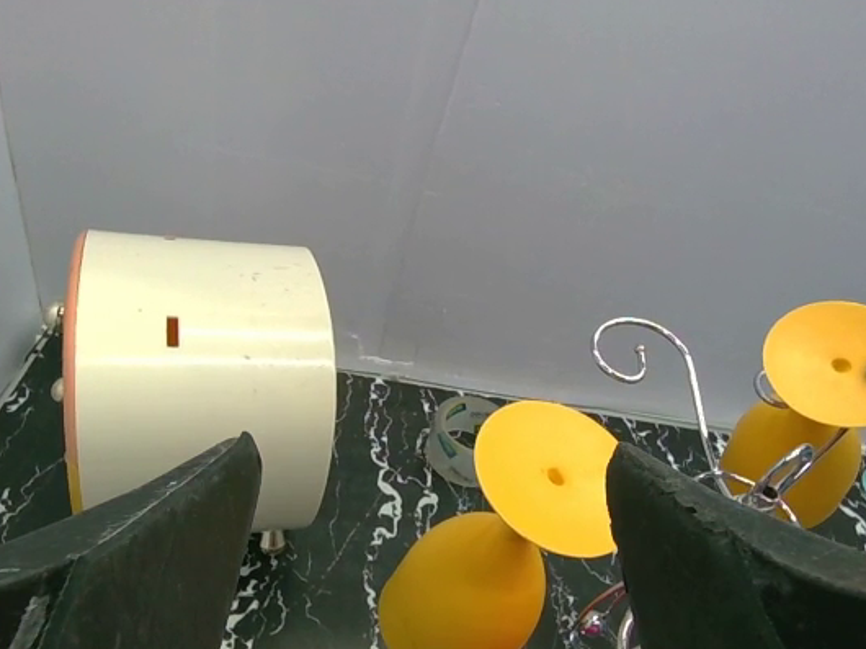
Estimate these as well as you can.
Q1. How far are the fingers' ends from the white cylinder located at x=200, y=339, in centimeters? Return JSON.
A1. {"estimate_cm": 31.1}

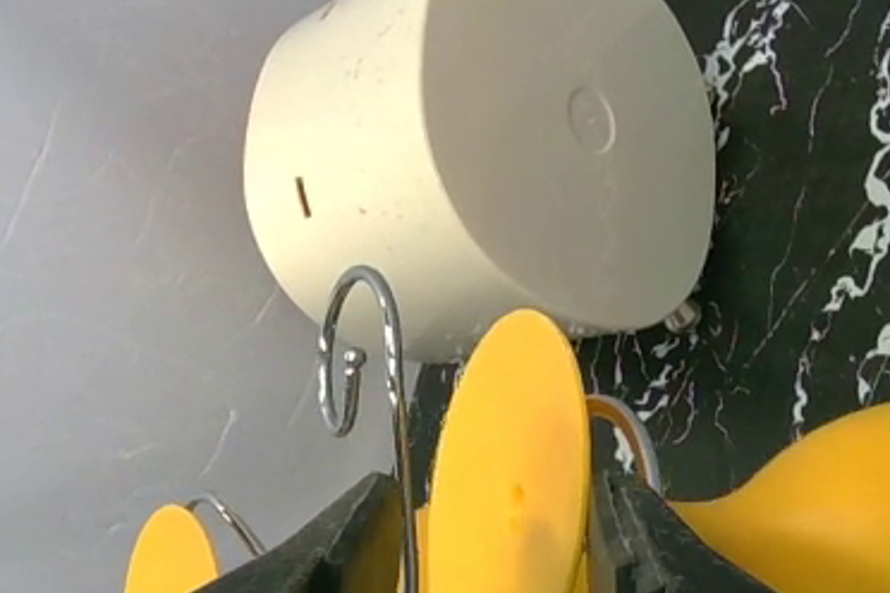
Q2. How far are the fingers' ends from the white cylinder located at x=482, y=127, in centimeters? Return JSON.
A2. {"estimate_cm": 33.6}

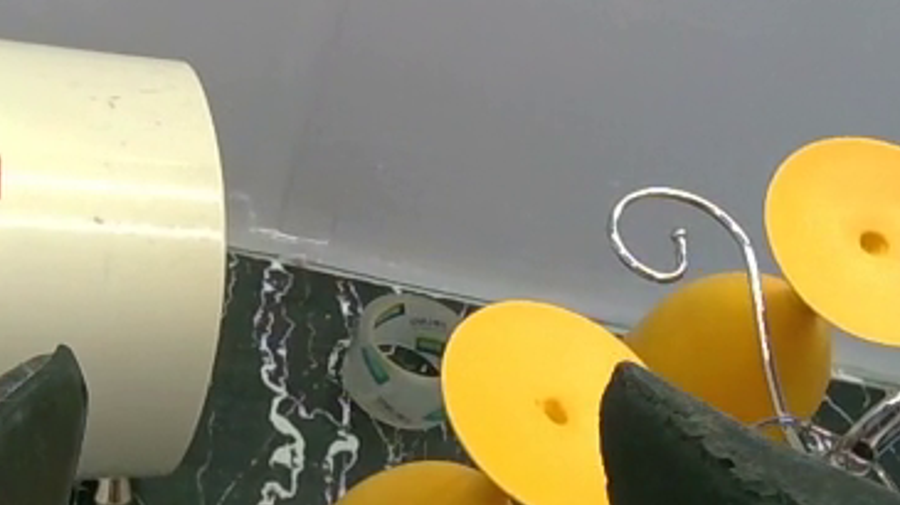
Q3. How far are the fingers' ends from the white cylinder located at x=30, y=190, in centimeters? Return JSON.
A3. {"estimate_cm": 31.6}

